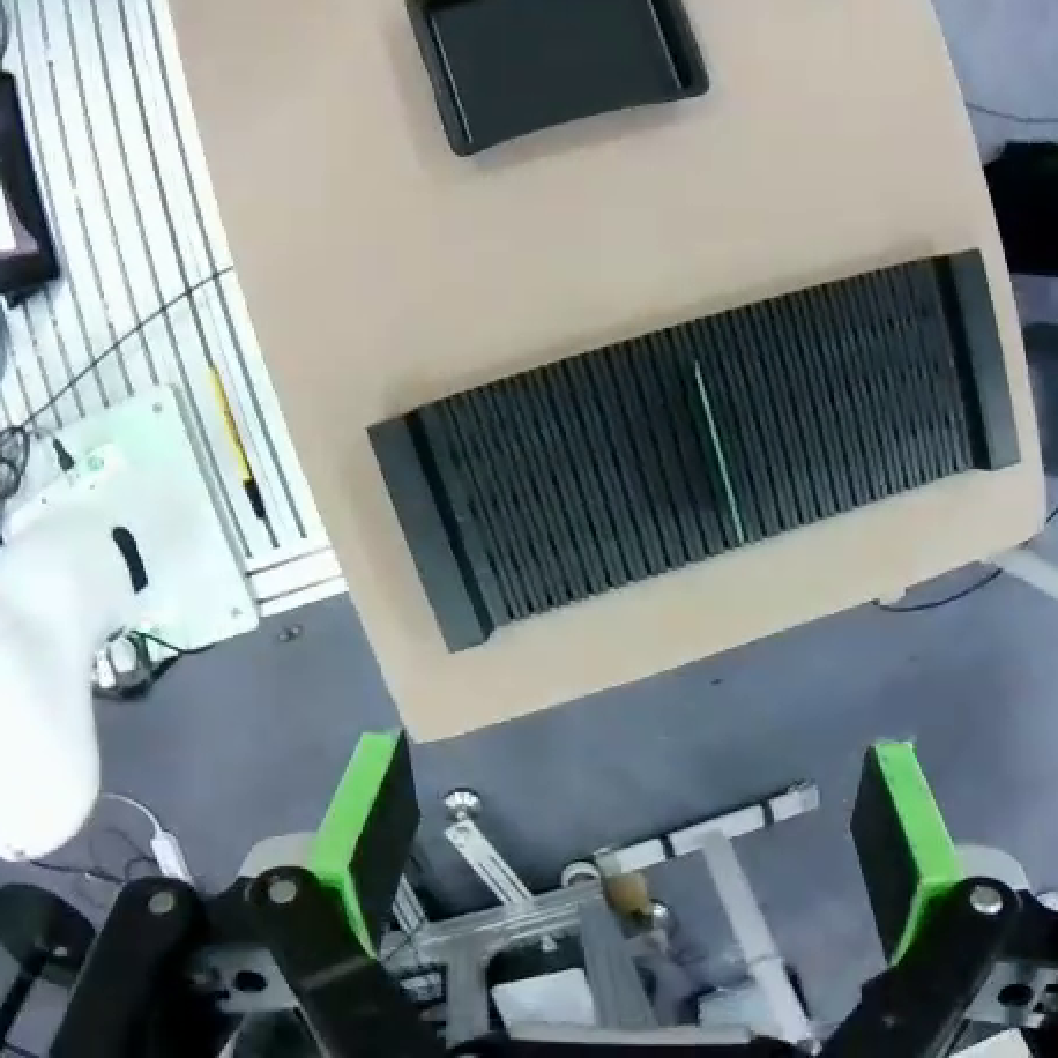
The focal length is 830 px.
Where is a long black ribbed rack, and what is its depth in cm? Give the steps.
Location: (578, 493)
Endpoints: (668, 328), (742, 545)
Size in the image = sqrt((742 - 668)^2 + (545 - 328)^2) = 229 px
Actual size ≈ 17.5 cm
Depth = focal length * actual size / size in the image = 830 * 17.5 / 229 = 63.4 cm
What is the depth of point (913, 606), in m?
1.715
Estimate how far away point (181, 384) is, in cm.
68.5
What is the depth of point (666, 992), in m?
1.840
